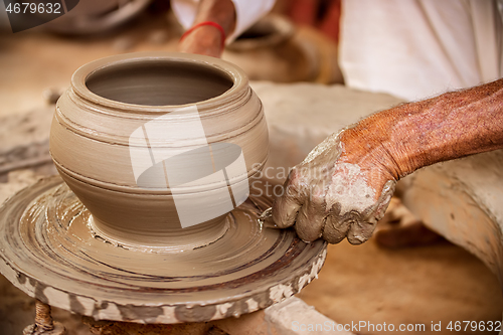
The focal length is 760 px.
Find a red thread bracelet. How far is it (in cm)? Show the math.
Pixel: (207, 23)
Edges: (185, 31), (224, 32)
Size in the image = √((224 − 185)² + (32 − 31)²) = 39 px
Real size ≈ 5.6 cm
Depth = focal length × real size / size in the image = 760 × 5.6 / 39 = 109.1 cm
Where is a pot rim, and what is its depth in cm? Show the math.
Pixel: (157, 55)
Edges: (70, 81), (245, 77)
Size in the image = √((245 − 70)² + (81 − 77)²) = 175 px
Real size ≈ 18.2 cm
Depth = focal length × real size / size in the image = 760 × 18.2 / 175 = 79.0 cm
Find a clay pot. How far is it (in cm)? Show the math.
Pixel: (159, 145)
Edges: (50, 145), (266, 147)
Size in the image = √((266 − 50)² + (147 − 145)²) = 216 px
Real size ≈ 20.9 cm
Depth = focal length × real size / size in the image = 760 × 20.9 / 216 = 73.5 cm
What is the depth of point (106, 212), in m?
0.752
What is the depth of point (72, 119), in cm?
73.2
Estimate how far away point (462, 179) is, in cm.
96.4
